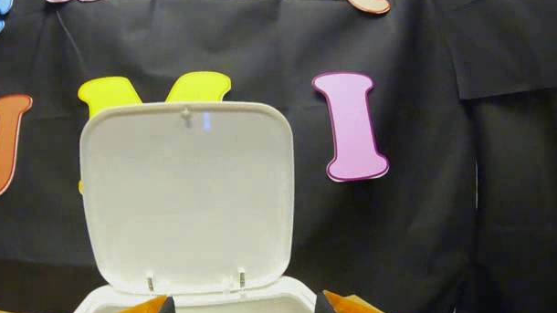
1. Report the depth difference of pixel (414, 65) with respect to pixel (27, 256). Report lengths in metres.
about 0.331 metres
2. Estimate how far pixel (486, 109) lies from pixel (27, 256) in the physical scene. Report lengths in metres.
about 1.225 metres
3. Which one is more in the foreground, pixel (486, 109) or pixel (36, 198)?
pixel (36, 198)
4. Depth of pixel (220, 170) from the viewer, in metres?
about 0.229 metres
5. Find the distance between pixel (346, 268) and the camera. Report lengths in metres.
about 0.668 metres
